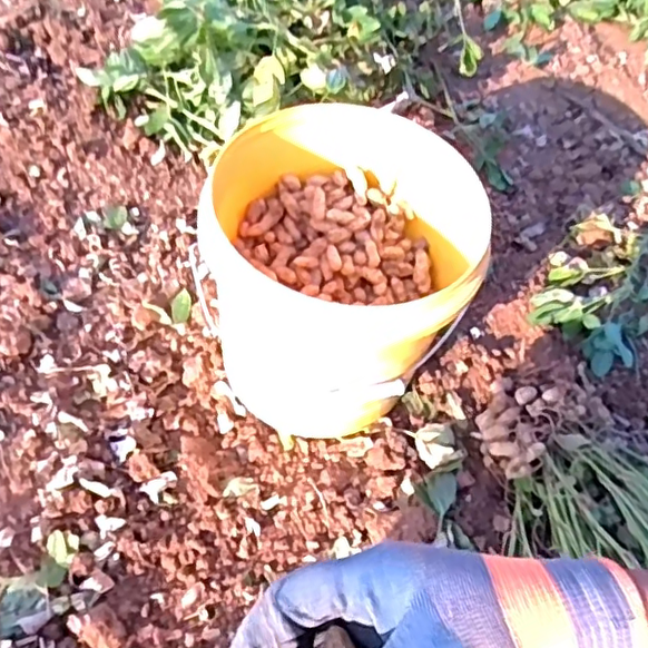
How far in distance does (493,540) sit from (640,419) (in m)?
0.25

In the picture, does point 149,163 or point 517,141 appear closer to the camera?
point 149,163

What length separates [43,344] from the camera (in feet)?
2.55

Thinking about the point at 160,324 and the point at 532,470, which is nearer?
the point at 532,470

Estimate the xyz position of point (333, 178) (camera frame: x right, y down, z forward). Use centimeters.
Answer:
(1.0, -15.4, 71.1)

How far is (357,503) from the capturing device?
69.7 cm

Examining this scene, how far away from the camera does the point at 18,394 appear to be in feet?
2.41

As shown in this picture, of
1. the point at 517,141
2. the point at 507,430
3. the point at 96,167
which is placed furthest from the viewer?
the point at 517,141

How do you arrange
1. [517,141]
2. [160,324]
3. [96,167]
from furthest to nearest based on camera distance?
[517,141]
[96,167]
[160,324]

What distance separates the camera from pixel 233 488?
70.9 centimetres

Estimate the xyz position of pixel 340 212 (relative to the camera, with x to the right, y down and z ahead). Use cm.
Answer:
(1.7, -11.7, 70.3)

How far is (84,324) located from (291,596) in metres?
0.61

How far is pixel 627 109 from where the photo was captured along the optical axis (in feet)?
3.71

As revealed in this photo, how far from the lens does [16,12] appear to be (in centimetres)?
107.7

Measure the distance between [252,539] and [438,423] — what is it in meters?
0.24

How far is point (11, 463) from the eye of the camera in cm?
69.4

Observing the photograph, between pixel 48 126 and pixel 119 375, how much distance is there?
1.277ft

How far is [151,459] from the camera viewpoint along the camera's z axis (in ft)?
2.36

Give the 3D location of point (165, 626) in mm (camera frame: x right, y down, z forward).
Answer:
(-148, 282, 627)

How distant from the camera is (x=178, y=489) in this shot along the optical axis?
709 mm

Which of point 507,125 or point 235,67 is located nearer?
point 235,67

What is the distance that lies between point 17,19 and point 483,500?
1.00 m

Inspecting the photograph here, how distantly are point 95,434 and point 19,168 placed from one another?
0.40 meters
